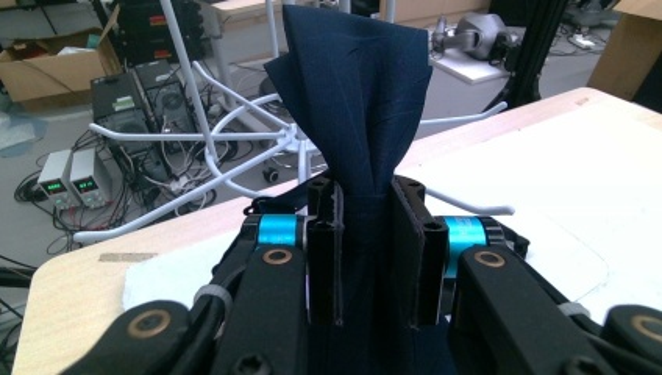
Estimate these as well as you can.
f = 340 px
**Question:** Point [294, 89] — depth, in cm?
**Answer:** About 8.0 centimeters.

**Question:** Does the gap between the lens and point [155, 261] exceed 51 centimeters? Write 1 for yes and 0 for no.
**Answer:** 0

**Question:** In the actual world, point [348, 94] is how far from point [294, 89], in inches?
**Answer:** About 0.5 inches.

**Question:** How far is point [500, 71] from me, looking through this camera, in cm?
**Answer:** About 218.5 centimeters.

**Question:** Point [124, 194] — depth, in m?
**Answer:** About 1.397 meters.

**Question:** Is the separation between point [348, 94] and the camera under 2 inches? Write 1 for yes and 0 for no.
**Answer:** 0

